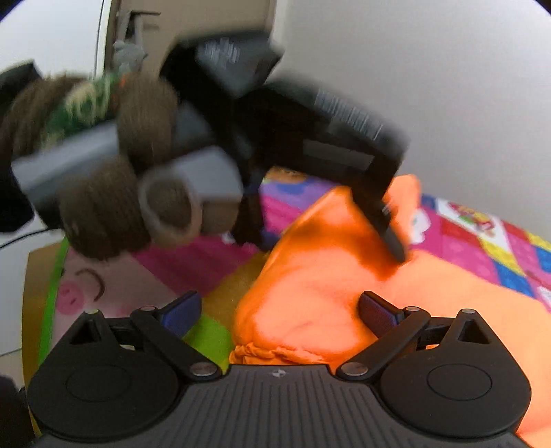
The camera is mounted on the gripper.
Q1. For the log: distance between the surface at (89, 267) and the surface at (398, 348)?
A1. 8.5 inches

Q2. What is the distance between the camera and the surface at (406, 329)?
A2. 2.9 inches

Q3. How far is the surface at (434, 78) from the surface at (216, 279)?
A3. 35.0 inches

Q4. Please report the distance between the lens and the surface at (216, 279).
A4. 7.3 inches

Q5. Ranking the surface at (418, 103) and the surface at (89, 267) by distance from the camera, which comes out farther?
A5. The surface at (418, 103)

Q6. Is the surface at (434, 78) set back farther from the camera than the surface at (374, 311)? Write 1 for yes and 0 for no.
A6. 1

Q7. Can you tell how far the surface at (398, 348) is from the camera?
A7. 2.5 inches

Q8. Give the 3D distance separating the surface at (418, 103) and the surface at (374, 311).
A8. 34.2 inches

